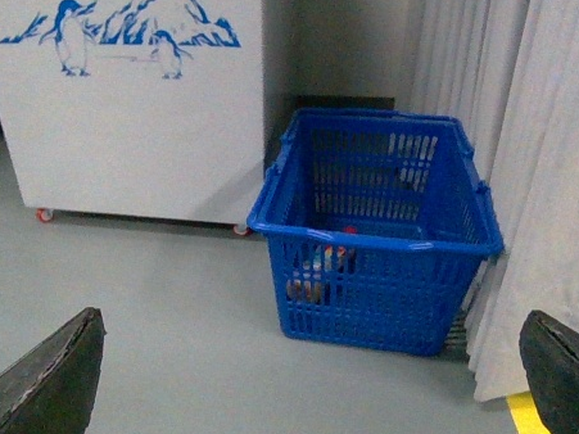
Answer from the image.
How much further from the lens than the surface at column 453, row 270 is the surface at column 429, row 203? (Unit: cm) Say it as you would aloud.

Thirty-four centimetres

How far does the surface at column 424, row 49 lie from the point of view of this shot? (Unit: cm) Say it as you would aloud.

One hundred seventeen centimetres

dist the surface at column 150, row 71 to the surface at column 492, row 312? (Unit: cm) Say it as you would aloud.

Sixty-seven centimetres

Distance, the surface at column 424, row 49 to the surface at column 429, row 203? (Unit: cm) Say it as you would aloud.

Thirty-eight centimetres

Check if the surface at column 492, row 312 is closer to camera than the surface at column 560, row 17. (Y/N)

N

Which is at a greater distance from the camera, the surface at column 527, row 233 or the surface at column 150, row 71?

The surface at column 150, row 71

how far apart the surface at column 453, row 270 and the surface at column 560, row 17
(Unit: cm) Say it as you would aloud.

Thirty-three centimetres

